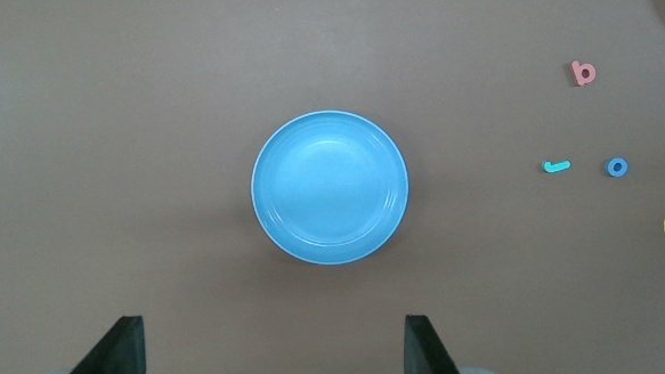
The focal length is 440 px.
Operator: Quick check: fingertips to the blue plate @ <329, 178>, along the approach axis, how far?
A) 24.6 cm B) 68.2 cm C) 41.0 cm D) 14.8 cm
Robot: C)
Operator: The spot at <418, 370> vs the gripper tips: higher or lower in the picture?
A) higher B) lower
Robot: B)
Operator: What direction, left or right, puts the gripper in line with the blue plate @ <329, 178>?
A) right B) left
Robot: A)
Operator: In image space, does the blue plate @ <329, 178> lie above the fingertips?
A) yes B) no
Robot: A)
